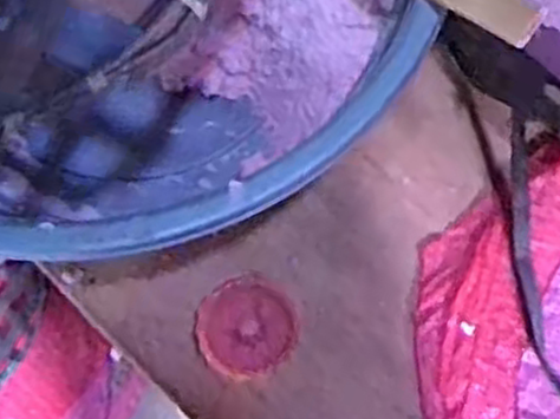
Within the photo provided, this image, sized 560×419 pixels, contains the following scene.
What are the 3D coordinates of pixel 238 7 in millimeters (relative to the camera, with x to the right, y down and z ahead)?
(-28, -135, 612)

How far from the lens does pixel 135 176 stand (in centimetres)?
64.1

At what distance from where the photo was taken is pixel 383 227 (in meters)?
0.627

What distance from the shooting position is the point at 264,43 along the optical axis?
606mm

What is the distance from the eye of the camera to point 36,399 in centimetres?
131.4

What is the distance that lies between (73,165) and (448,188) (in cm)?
25.9

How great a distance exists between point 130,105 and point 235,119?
7.3 cm

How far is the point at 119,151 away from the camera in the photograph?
25.24 inches

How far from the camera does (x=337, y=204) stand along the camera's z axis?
2.085 feet

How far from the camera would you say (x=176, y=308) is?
0.612 metres

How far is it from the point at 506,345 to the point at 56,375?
2.922 ft

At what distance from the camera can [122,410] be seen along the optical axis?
1358mm

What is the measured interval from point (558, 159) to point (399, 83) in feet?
0.672

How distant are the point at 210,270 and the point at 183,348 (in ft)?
0.176

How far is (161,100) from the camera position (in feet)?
2.098

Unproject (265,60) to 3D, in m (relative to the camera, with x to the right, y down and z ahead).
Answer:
(-0.010, -0.100, 0.611)

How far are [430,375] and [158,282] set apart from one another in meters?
0.190

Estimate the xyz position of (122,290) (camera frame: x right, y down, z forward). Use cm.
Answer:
(-10.4, 5.4, 62.0)
